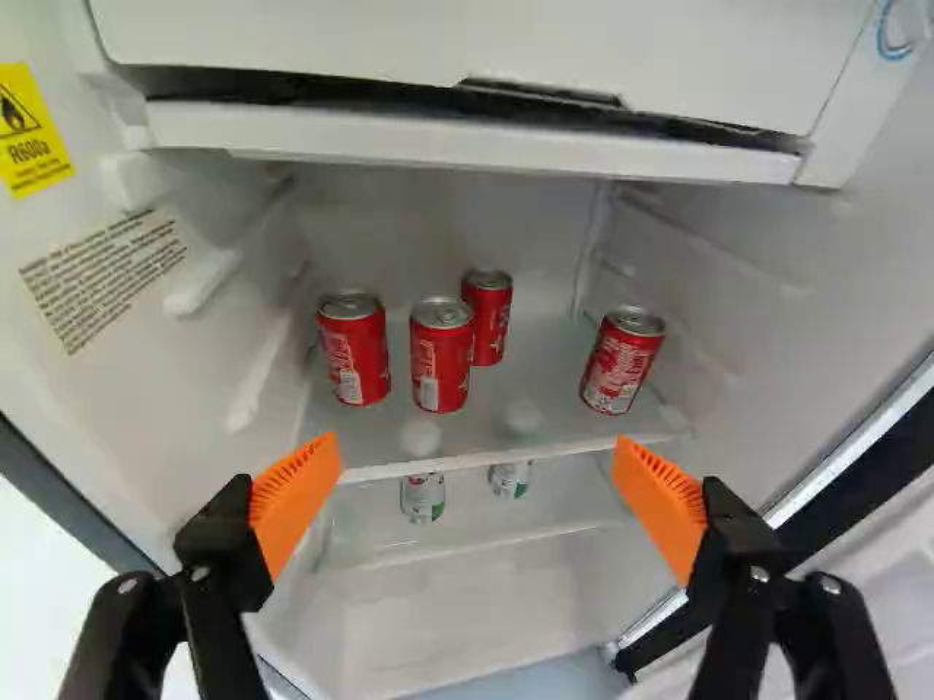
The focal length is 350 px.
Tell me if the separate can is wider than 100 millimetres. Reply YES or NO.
NO

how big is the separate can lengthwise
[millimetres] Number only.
112

